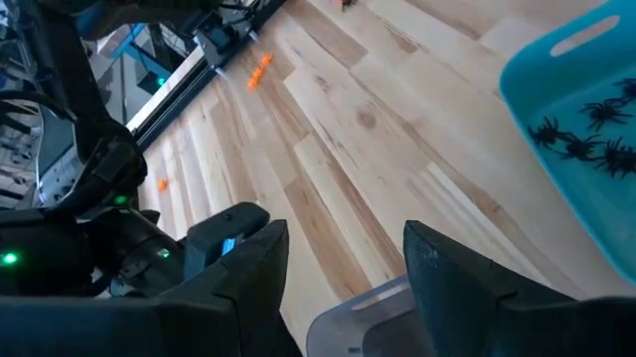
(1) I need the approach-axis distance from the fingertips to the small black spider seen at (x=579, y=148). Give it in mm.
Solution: Around 177mm.
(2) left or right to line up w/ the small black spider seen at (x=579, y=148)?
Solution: Right.
